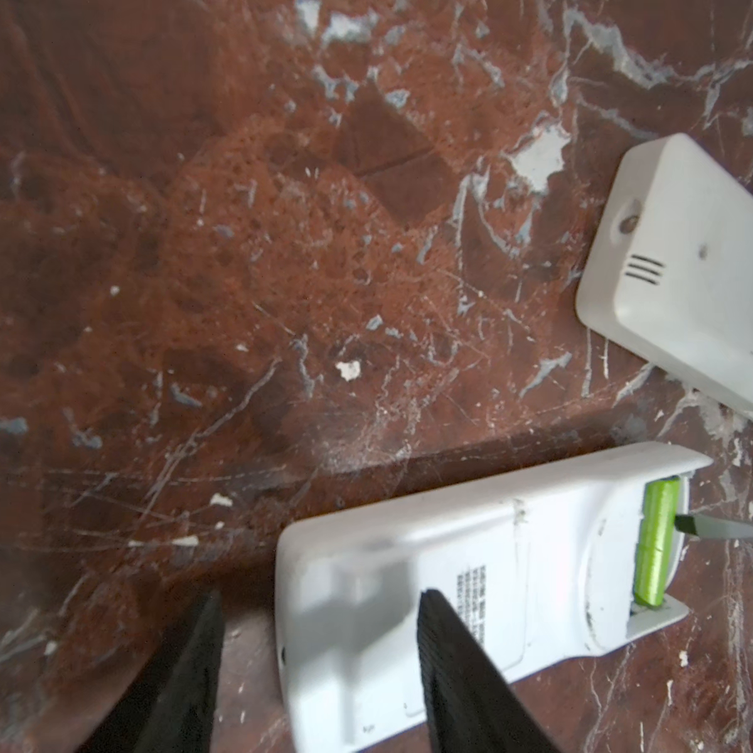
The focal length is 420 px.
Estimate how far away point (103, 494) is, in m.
0.089
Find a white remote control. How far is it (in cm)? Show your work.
Position in the image: (450, 573)
Opposite edges: (473, 481), (520, 680)
Apparent span = √((520 - 473)² + (680 - 481)²) = 204 px
Real span ≈ 5.5 cm
Distance from the camera = focal length · real span / apparent span = 420 · 5.5 / 204 = 11.3 cm
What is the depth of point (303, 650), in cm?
9.4
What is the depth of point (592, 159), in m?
0.124
